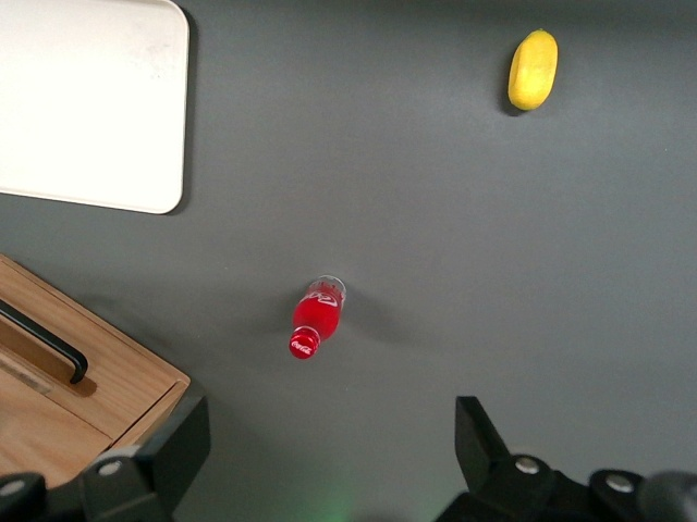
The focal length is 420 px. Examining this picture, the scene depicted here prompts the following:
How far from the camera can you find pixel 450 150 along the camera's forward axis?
1.808ft

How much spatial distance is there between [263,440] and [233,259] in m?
0.291

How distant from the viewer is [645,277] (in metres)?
0.574

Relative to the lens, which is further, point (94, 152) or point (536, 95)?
point (94, 152)

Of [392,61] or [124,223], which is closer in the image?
[392,61]

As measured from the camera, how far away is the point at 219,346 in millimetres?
623

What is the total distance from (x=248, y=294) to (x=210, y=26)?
0.357 m

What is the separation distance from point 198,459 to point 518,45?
575mm

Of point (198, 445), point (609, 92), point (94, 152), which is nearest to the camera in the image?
point (198, 445)

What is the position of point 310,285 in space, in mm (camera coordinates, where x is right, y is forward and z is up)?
(-60, 596, -34)

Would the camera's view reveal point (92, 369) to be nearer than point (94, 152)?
Yes

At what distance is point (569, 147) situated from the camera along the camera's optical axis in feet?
1.784

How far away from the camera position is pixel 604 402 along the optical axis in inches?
24.18

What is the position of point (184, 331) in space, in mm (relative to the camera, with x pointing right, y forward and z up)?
(-251, 621, -103)

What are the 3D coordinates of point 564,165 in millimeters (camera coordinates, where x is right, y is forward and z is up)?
(278, 549, 126)

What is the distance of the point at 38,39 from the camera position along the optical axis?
0.543 meters

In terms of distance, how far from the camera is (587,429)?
624mm

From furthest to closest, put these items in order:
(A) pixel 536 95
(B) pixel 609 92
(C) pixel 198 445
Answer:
(B) pixel 609 92 > (A) pixel 536 95 > (C) pixel 198 445

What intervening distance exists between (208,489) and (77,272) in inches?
15.73

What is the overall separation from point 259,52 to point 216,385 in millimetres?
478

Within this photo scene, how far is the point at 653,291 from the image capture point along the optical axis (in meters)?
0.578

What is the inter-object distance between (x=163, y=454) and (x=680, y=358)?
2.352 feet

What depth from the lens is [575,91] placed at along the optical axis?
20.87 inches
